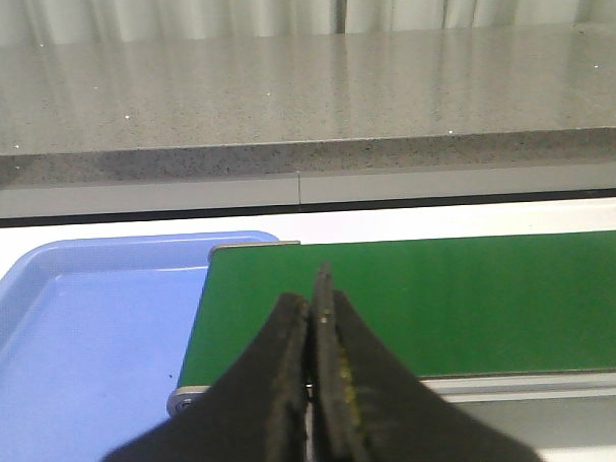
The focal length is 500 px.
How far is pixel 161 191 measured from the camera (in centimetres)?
59.3

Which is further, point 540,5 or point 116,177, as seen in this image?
point 540,5

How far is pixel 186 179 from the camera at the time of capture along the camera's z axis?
0.585 metres

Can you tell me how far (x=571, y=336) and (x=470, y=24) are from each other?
2.998 ft

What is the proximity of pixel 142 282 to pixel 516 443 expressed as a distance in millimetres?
486

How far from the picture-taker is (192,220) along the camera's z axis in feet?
1.994

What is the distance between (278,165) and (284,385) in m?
0.512

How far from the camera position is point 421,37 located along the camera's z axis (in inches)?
40.04

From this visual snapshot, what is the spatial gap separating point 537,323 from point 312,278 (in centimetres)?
16.4

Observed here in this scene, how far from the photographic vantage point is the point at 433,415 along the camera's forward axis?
2.63 inches

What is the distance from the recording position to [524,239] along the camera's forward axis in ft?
1.402

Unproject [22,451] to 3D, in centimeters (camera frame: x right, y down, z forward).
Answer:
(-19.7, 15.2, 35.4)

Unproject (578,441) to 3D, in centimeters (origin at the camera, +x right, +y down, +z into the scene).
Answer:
(18.4, 14.2, 34.6)

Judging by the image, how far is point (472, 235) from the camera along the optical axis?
1.810ft

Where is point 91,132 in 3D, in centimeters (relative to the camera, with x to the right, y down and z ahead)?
(-26.5, -12.1, 61.0)

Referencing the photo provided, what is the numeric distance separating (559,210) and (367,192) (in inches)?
8.80

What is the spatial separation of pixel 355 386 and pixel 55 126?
0.671 meters

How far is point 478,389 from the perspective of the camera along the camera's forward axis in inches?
12.26

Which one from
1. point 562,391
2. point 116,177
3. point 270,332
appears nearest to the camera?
point 270,332

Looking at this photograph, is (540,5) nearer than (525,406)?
No

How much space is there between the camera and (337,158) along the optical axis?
22.62 inches

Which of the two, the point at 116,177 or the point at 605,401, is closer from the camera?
the point at 605,401

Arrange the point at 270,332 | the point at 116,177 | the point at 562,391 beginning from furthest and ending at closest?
1. the point at 116,177
2. the point at 562,391
3. the point at 270,332
